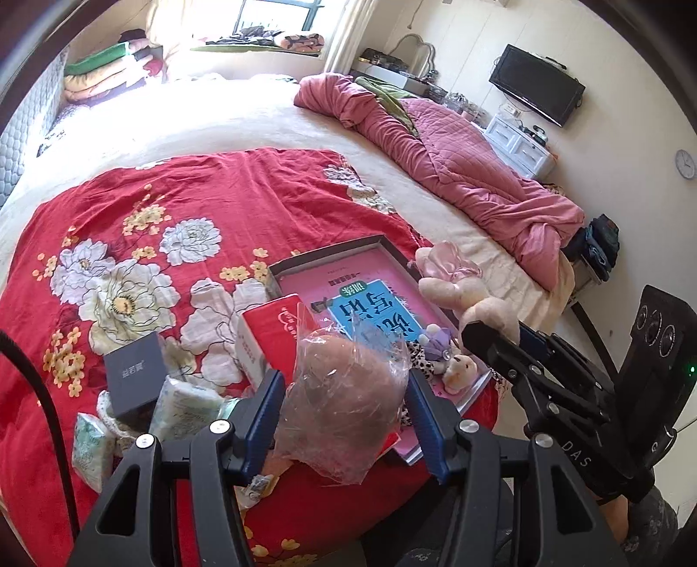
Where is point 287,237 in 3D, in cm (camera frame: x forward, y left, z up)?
(42.1, 9.6, 11.2)

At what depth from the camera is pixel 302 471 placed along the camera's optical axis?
237 millimetres

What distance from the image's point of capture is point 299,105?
897mm

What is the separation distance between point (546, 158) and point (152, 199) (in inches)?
84.49

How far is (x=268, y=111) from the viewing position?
2.582 feet

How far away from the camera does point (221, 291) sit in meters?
0.321

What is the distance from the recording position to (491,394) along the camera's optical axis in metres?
0.366

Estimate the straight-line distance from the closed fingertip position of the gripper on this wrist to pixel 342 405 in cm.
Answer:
4.2

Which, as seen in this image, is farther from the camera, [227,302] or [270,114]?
[270,114]

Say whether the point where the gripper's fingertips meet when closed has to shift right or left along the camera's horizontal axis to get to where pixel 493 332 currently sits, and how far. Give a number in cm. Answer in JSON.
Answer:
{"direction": "right", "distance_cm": 8.1}

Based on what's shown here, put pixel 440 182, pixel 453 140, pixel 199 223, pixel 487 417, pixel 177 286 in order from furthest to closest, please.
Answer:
pixel 453 140 > pixel 440 182 > pixel 199 223 > pixel 487 417 > pixel 177 286

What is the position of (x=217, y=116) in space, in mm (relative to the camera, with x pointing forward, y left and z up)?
(668, 438, 644)

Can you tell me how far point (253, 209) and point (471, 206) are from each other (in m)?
0.583

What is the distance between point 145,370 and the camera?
0.192 meters

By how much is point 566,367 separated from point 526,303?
19.65 inches

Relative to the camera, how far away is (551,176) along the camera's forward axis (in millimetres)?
1479

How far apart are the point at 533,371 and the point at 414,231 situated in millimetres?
467

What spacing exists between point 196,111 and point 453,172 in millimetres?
918

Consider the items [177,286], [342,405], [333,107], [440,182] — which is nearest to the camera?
[342,405]

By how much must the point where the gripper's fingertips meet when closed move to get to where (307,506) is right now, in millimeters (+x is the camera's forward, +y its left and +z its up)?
(86, 39, -172)

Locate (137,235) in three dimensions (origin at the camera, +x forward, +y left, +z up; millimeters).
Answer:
(334, 345, 115)

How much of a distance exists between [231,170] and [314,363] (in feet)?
1.842

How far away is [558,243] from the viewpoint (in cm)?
63.5

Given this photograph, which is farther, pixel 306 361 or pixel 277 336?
pixel 277 336

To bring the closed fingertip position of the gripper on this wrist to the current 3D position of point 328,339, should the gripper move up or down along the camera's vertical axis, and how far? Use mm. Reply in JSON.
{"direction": "up", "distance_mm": 23}

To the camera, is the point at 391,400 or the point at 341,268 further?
the point at 341,268

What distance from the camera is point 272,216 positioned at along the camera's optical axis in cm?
44.1
